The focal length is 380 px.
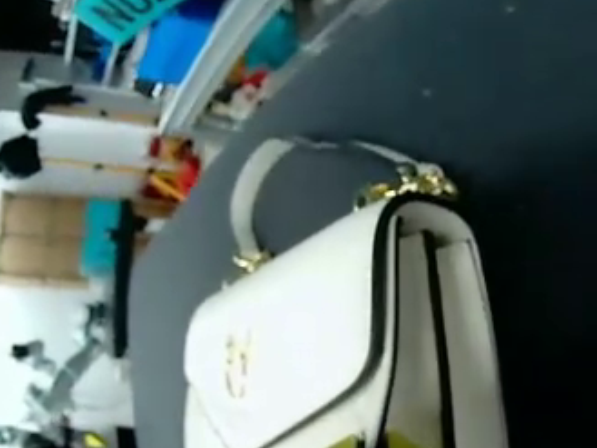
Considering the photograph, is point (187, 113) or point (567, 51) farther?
point (187, 113)

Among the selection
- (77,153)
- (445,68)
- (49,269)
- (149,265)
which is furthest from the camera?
(77,153)

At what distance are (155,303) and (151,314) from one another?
39mm

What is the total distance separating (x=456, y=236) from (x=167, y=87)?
104.9 centimetres

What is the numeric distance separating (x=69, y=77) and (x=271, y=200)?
3.910 metres

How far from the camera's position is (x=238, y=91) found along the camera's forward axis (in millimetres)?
2471

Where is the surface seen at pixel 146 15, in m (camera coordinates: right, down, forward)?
(-0.299, -0.397, 0.609)

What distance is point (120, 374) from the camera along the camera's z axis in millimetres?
2798

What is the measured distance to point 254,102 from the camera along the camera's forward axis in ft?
7.793

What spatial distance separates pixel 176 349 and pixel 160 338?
0.389 feet

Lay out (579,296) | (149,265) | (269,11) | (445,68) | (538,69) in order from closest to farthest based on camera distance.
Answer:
(579,296) < (538,69) < (445,68) < (269,11) < (149,265)

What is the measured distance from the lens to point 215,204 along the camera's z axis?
0.402 metres

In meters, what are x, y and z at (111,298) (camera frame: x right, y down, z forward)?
(-0.847, 0.291, 1.560)

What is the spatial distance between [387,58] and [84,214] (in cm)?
367.4

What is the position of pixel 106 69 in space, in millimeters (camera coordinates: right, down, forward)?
(-1816, -1472, 3059)

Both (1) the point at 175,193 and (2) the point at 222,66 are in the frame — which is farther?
(1) the point at 175,193

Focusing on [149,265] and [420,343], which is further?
[149,265]

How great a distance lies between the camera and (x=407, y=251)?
126 mm

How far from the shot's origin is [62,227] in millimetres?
3074

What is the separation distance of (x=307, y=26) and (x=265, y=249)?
1.027 m

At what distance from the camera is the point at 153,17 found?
616mm

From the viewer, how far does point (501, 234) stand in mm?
125

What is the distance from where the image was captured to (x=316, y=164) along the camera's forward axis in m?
0.241
